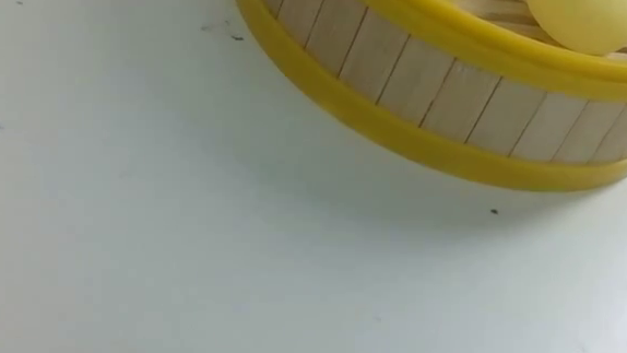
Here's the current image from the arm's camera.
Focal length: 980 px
what is distance of the basket near (426, 80) to the camera
Use mm.
352 mm.
The spot at pixel (373, 89) — depth? Use mm.
366 mm.
what is distance of the spot at pixel (355, 204) to the camera
Use mm.
355 mm.
depth from camera for the spot at pixel (156, 164)
Use mm.
339 mm.
Estimate depth: the spot at pixel (117, 240). Use mm.
314 mm.
Determine whether the spot at pixel (460, 221) is positioned at a distance of less than 700 mm from the camera.
Yes.
Let me check the distance from the spot at pixel (355, 204) to the basket near (426, 80). Use mm.
52 mm.
